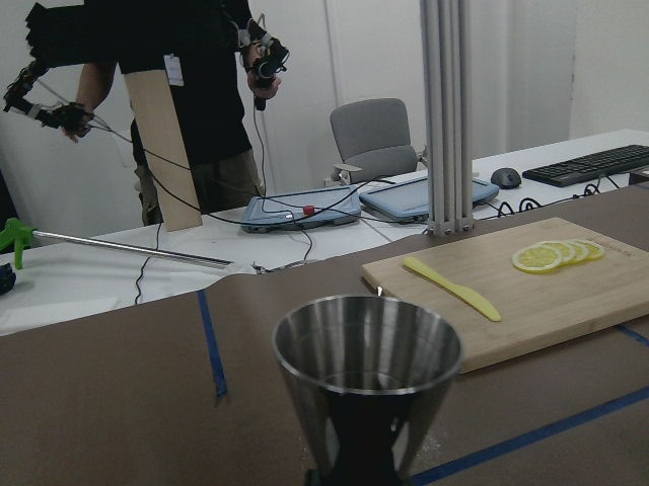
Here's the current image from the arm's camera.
Prompt: I need to know which is nearer the camera, the point at 622,252 or the point at 247,357.
Response: the point at 247,357

Prompt: Which is nearer to us in this shot, the point at 491,181 or the point at 518,361?
Response: the point at 518,361

Prompt: The point at 547,233 vs the point at 502,77, which is nearer the lens?
Response: the point at 547,233

Prompt: camera to the point at 504,191 distance pls
Response: 123.6 cm

Prompt: Distance of the point at 622,252 relative to the point at 491,181?
Response: 75.1 cm

Prompt: Length of the straight line joining the point at 518,361 and the point at 247,357?
Response: 27.3 cm

Prompt: Could you tell me how far apart the point at 502,77 and the point at 547,233 really are?
Response: 219.1 cm

